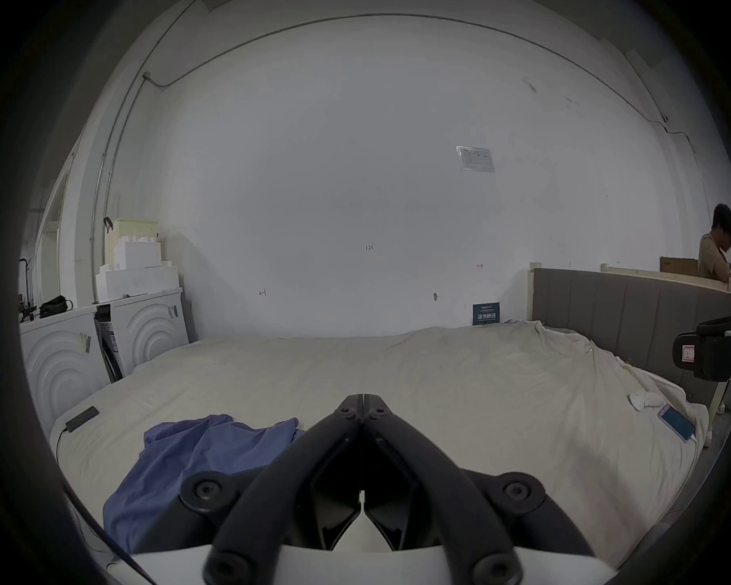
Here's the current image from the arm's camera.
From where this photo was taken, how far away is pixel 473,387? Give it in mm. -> Looks like 547 millimetres.
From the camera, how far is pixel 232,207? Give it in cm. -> That's 116.7 centimetres.
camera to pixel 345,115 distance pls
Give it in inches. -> Roughly 42.0 inches.
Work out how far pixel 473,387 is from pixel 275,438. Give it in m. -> That's roughly 0.514 metres.
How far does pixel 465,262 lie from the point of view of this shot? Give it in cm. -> It's roughly 113.9 centimetres from the lens.
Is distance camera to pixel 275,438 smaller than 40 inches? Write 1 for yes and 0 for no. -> 1
